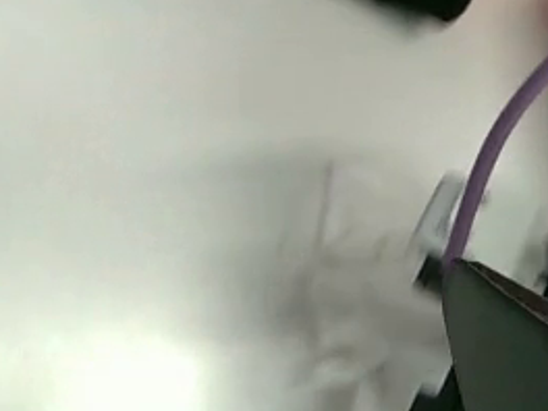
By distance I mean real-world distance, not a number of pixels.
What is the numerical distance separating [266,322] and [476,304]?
356mm

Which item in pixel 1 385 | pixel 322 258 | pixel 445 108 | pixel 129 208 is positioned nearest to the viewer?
pixel 1 385

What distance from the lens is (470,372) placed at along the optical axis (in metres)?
0.141

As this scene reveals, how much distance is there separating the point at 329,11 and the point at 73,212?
0.227m

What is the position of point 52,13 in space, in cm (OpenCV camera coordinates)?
(-13.4, -11.6, 48.1)

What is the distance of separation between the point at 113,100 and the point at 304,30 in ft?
0.472

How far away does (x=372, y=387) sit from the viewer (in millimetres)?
466

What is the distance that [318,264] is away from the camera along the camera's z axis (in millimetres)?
510

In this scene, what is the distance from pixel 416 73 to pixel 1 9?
0.281 metres

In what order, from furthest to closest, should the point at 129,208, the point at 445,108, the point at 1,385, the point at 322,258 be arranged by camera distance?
1. the point at 445,108
2. the point at 322,258
3. the point at 129,208
4. the point at 1,385

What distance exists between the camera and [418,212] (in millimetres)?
547

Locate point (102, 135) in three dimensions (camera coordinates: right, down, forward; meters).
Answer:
(-0.102, -0.041, 0.475)

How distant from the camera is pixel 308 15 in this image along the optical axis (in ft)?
1.807

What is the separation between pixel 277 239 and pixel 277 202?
0.93 inches

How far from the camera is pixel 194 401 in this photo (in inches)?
18.10

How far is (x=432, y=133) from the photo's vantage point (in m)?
0.567

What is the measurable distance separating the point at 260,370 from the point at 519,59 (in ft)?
1.014

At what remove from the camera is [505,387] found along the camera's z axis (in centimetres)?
12.4

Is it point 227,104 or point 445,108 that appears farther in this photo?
point 445,108

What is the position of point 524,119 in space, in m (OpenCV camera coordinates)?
(0.180, -0.063, 0.601)

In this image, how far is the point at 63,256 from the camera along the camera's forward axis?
0.450 m

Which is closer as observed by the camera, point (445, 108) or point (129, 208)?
point (129, 208)
